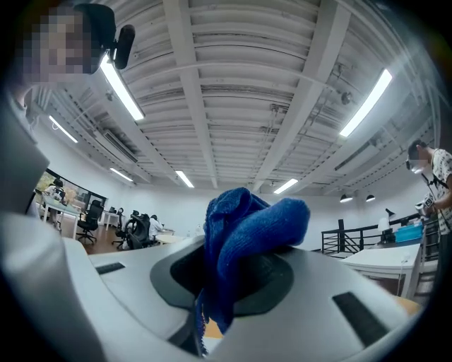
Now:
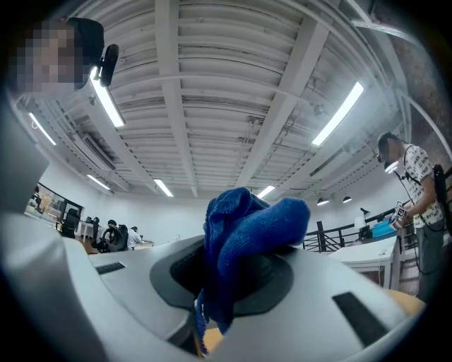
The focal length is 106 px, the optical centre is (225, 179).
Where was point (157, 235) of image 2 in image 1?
[178, 223]
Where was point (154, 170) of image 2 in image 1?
[175, 162]
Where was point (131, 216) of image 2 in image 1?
[154, 206]
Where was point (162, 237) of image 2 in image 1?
[182, 226]
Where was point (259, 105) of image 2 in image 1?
[283, 93]
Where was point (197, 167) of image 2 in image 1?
[218, 158]
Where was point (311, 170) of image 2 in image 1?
[336, 164]
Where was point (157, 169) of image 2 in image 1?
[178, 161]
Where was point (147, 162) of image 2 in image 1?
[169, 154]
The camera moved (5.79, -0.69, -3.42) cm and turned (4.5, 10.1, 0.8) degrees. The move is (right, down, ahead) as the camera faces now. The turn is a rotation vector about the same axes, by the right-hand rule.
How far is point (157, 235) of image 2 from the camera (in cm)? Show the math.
In image 1: (178, 223)
Lens distortion: too large to triangulate
Depth ≈ 320.9 cm
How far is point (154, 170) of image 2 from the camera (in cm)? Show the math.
In image 1: (175, 162)
Lens distortion: too large to triangulate
Depth ≈ 306.3 cm
